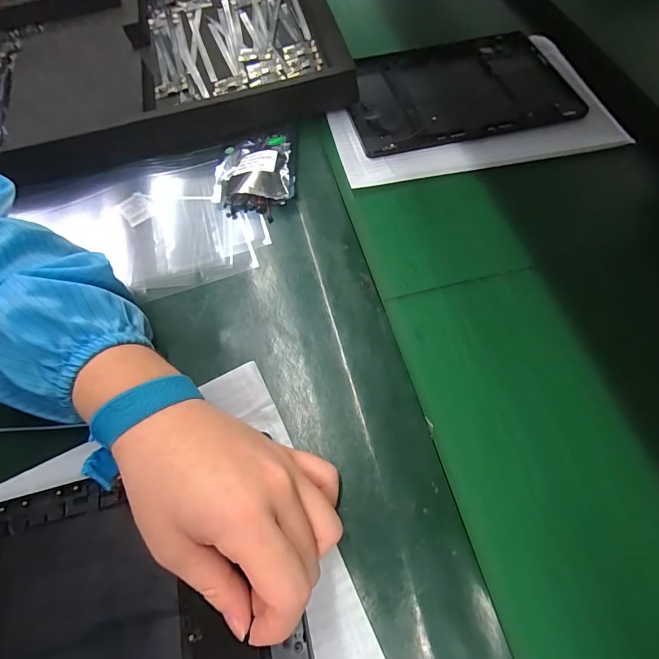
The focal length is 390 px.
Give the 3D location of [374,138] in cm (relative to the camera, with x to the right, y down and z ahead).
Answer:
(4.4, -18.9, 39.1)

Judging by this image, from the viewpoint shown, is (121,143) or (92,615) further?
(121,143)

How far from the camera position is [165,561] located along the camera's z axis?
19.1 centimetres

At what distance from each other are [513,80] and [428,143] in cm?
14.6

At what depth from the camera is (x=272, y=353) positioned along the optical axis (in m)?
0.294

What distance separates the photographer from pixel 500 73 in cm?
44.3

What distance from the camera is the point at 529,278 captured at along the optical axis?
32.2 cm

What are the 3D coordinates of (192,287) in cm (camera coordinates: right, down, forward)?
(-11.3, -3.5, 32.6)

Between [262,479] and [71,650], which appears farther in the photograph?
[71,650]

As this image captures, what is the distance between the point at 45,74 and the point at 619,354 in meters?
0.686

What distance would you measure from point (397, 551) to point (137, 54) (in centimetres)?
51.7

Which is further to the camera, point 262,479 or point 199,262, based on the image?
point 199,262

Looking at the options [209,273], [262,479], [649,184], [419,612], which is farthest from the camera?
[649,184]

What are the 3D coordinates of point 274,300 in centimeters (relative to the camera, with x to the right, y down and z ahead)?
(-4.4, -2.3, 31.4)

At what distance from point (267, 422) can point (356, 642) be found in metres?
0.131

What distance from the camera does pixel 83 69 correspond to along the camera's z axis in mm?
440

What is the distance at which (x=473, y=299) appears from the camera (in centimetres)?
31.5

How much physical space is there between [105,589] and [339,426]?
6.56 inches

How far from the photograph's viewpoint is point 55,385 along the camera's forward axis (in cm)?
22.3

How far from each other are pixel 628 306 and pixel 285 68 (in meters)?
0.420

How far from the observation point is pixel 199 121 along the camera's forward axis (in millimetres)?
372

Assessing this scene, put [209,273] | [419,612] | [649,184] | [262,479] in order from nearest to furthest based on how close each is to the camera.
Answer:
[262,479], [419,612], [209,273], [649,184]

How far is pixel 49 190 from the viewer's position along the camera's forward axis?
383 mm
